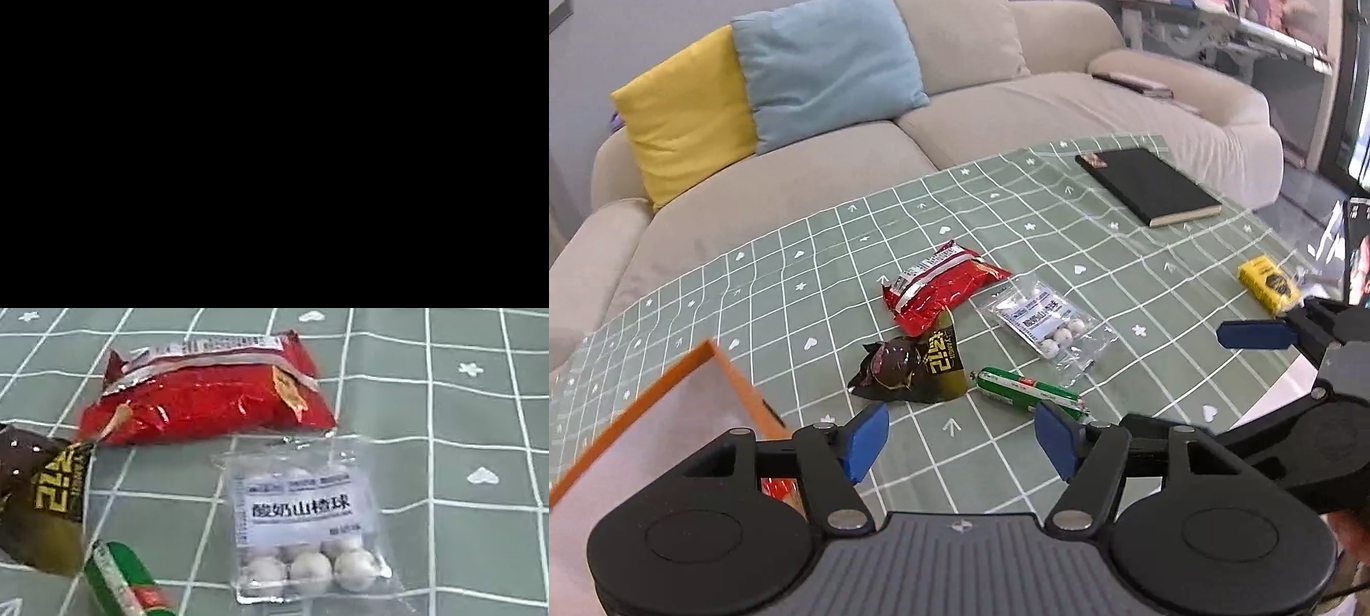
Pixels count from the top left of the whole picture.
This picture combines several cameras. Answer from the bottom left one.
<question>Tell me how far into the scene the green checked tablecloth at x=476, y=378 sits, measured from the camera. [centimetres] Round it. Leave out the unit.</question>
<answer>40</answer>
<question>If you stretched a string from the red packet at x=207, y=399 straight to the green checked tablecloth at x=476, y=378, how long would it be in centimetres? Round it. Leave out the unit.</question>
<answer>15</answer>
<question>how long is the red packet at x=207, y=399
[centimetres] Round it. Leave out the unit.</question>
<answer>11</answer>
